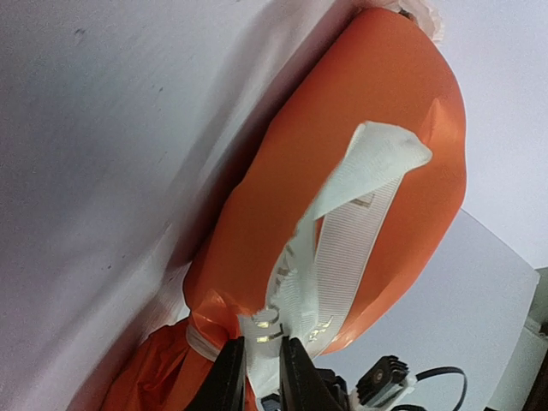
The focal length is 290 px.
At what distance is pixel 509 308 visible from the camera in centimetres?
67.7

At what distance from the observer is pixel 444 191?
136 mm

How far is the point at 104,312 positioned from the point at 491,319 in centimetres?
102.0

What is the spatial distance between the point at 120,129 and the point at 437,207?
5.78 inches

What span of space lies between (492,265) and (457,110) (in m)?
0.908

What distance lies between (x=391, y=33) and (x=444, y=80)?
0.037 metres

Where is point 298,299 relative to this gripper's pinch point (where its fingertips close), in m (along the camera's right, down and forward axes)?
(0.012, -0.013, 0.017)

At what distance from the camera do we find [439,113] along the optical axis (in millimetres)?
121

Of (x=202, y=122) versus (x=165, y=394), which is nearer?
(x=202, y=122)

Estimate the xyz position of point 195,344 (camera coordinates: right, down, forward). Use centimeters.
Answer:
(-3.1, 6.4, 11.5)

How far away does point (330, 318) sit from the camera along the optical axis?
123 mm

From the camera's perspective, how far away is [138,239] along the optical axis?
0.082m

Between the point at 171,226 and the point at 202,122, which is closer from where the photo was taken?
the point at 202,122

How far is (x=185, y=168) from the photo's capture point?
87 mm

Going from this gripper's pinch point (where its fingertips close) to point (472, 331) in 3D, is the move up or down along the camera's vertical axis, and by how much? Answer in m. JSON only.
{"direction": "down", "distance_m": 0.345}

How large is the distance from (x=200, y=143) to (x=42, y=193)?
0.055 metres

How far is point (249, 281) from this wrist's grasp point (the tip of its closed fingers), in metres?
0.026

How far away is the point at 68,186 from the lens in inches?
1.67

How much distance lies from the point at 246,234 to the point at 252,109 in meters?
0.050

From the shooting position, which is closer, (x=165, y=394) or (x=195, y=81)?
(x=195, y=81)

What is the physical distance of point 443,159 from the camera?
13.4cm

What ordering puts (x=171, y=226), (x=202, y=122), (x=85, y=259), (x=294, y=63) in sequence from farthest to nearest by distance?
(x=294, y=63) > (x=171, y=226) > (x=202, y=122) > (x=85, y=259)

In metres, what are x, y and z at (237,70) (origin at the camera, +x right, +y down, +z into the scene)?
(-0.009, -0.038, 0.079)

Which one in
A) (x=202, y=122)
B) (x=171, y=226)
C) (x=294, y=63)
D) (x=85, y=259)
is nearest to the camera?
(x=85, y=259)

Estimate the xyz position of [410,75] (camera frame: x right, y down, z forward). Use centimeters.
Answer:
(7.0, -6.0, 12.1)

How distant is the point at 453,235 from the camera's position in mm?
755

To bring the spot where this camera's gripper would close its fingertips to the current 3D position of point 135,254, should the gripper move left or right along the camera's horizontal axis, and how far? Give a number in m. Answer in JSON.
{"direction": "left", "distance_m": 0.042}
